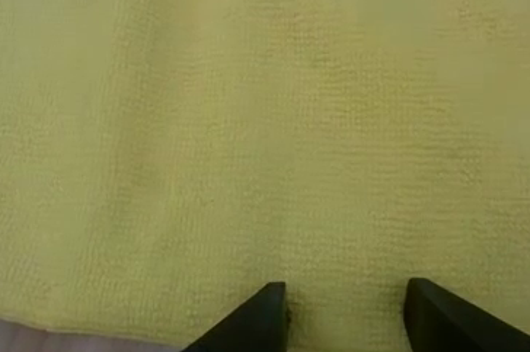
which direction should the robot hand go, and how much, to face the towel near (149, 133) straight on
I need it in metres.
left by 0.049 and up by 0.035
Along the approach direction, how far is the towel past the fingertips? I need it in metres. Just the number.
0.025
